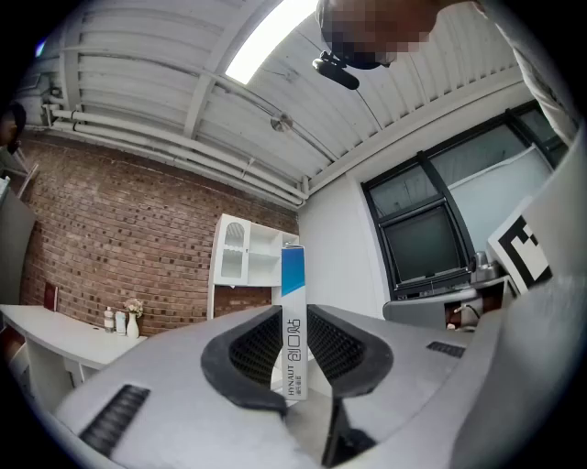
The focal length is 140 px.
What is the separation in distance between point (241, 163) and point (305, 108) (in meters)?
0.970

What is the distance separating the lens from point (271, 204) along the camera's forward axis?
2.186 metres

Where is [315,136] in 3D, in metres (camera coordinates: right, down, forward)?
(0.288, -1.271, 1.562)

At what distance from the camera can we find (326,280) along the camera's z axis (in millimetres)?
1734

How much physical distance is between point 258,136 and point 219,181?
30.79 inches

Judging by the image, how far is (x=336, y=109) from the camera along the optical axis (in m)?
1.226

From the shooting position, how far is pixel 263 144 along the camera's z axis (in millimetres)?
1625

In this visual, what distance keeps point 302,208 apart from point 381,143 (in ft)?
5.298

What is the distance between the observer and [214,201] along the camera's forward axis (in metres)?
1.554

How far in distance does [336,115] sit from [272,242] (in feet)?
5.788

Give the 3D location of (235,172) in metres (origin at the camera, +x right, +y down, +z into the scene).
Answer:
(-0.721, -0.768, 1.549)

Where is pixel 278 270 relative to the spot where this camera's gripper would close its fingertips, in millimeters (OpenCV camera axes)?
(-185, 364, 1447)

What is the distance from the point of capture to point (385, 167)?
5.481 ft

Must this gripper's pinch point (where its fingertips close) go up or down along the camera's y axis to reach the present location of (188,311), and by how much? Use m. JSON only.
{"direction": "down", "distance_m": 0.678}

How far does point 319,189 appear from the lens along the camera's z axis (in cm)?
227.2

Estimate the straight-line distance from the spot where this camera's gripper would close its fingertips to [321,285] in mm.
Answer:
1823

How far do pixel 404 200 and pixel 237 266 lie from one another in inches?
89.76

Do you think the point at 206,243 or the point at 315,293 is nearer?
the point at 206,243

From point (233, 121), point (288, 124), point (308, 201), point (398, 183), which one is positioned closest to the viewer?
point (288, 124)

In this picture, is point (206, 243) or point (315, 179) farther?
point (315, 179)

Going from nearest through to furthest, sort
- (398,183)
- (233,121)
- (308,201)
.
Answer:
(233,121) → (398,183) → (308,201)

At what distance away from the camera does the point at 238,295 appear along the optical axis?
140.0 centimetres

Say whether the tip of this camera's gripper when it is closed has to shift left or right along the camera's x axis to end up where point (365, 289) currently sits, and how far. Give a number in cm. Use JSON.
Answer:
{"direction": "right", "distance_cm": 76.9}

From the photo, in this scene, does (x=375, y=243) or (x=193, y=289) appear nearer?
(x=193, y=289)

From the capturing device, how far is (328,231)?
1.921m

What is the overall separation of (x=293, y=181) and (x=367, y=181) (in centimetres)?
123.7

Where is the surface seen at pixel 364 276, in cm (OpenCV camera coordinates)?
(77.9, 45.8, 138.9)
